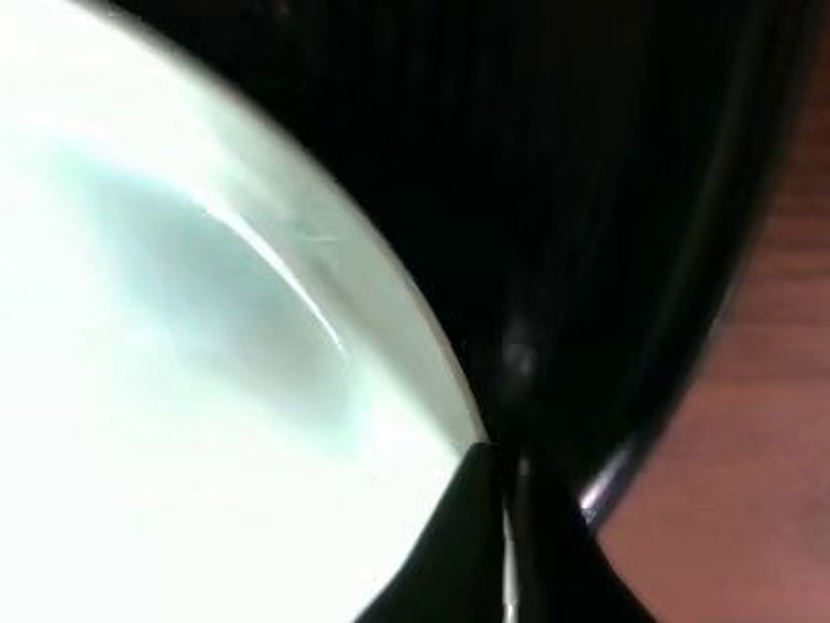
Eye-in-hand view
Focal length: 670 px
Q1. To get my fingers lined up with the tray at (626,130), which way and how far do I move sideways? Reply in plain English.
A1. 2.1cm to the right or so.

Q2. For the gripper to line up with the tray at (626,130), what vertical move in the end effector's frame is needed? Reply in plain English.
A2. Should be 4.5cm up.

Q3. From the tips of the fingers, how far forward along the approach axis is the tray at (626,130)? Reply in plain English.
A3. Around 3.3cm to go.

